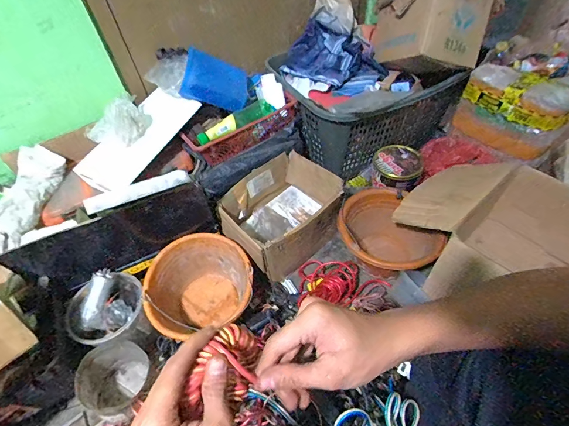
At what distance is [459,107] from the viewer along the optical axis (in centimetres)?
95.9

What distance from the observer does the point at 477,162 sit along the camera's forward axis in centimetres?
97.2

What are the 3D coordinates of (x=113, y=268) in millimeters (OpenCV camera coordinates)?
(-407, 132, 788)

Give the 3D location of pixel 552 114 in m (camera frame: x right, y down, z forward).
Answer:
(0.653, -0.241, 0.807)

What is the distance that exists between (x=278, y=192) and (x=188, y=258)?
33.3 cm

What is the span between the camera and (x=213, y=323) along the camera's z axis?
34.60 inches

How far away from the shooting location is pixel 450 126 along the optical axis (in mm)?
1007

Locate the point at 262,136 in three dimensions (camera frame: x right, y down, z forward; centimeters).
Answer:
(-6.3, -22.3, 96.3)

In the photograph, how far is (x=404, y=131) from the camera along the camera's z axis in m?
1.04

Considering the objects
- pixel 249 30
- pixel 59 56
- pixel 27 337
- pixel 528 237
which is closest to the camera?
pixel 27 337

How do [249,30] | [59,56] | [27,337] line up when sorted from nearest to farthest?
[27,337]
[59,56]
[249,30]

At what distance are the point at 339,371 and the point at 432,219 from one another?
0.58 m

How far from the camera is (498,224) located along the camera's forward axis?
3.060 ft

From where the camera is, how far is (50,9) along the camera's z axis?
0.75 m

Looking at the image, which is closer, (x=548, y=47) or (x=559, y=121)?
(x=559, y=121)

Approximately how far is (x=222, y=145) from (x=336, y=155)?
13.65 inches

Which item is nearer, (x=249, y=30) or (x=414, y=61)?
(x=414, y=61)

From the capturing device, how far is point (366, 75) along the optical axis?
3.254 ft

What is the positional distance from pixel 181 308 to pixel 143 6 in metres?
0.83

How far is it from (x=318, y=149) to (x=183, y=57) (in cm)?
46.4

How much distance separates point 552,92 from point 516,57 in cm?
27.7

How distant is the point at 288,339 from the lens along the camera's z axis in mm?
276

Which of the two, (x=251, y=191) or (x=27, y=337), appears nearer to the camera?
(x=27, y=337)
